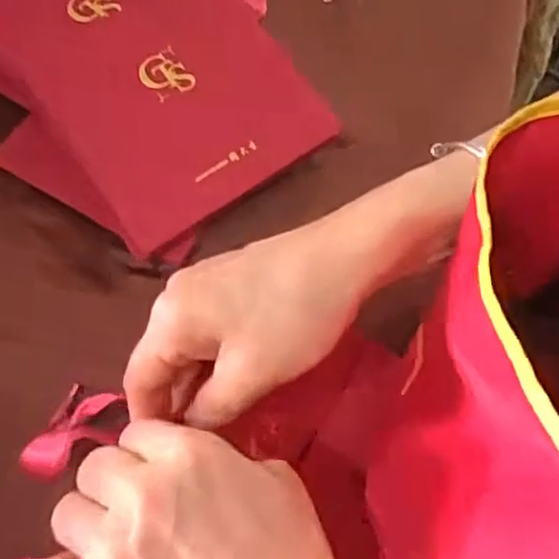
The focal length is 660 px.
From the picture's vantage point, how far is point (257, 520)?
0.219 meters

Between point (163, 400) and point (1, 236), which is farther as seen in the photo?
point (1, 236)

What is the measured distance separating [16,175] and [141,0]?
0.455 ft

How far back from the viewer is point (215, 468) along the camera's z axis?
0.224 metres

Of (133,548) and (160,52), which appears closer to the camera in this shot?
(133,548)

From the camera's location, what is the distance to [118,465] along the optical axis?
23.8 centimetres

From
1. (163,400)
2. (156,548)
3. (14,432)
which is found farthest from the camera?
(14,432)

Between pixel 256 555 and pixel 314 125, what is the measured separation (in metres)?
0.250

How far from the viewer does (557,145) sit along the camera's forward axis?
0.239 meters

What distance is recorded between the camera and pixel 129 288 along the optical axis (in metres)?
0.368

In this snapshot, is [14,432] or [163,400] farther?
[14,432]

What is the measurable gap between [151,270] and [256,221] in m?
0.067

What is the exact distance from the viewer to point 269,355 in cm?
24.9

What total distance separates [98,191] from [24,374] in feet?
0.359

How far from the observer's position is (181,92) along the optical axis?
15.02 inches

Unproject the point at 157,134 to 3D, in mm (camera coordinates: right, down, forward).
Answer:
(-71, -85, 376)

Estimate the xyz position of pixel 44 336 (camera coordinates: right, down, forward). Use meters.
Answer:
(-0.129, 0.031, 0.362)

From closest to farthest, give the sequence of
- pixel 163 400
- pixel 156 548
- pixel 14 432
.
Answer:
pixel 156 548, pixel 163 400, pixel 14 432

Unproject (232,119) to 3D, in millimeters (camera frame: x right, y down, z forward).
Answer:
(-27, -93, 378)

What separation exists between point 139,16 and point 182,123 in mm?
89

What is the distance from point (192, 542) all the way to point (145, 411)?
0.071m

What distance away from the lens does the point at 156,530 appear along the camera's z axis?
21.4 centimetres

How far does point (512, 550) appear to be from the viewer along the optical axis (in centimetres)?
19.4
